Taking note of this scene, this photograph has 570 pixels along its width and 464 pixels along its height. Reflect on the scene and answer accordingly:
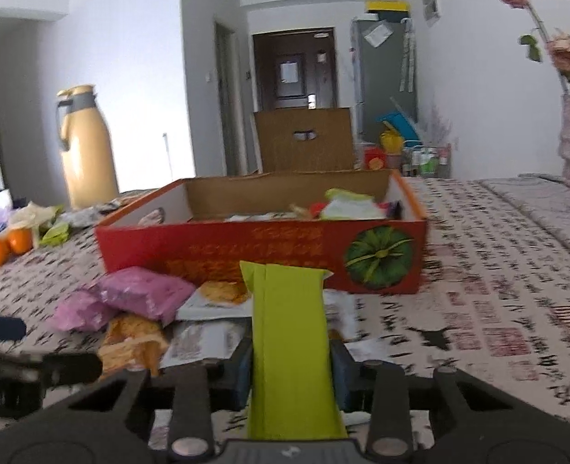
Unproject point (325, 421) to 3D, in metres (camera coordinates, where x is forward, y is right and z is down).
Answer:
(0.099, 0.013, 0.062)

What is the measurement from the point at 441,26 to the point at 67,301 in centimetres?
239.1

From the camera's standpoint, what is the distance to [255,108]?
473.7 cm

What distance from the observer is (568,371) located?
0.533 feet

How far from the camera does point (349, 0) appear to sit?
12.833 ft

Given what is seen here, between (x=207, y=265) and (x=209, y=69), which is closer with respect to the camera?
(x=207, y=265)

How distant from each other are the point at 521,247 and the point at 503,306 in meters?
0.160

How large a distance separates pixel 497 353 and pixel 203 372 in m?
0.214

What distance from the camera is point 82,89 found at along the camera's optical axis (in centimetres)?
67.9

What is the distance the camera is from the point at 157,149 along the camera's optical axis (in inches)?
113.82

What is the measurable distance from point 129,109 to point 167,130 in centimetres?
46.3

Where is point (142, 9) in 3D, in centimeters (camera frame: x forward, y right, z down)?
(243.1, -128.9, -206.5)

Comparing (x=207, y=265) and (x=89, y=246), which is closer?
(x=207, y=265)

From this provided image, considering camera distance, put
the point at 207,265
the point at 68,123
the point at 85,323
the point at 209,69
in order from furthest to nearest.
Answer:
the point at 209,69 → the point at 68,123 → the point at 207,265 → the point at 85,323

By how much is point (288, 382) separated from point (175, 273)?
0.767 feet

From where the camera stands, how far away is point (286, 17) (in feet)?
13.667

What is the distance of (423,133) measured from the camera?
2.597 metres

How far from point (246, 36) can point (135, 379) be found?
509.8 cm

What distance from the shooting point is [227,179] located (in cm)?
51.4

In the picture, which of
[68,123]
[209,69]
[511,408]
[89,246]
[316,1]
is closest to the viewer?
[511,408]

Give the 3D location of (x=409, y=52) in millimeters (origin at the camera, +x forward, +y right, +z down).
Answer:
(2666, 1108, -1662)

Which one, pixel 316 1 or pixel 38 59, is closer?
pixel 38 59

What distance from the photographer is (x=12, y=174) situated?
3.222m
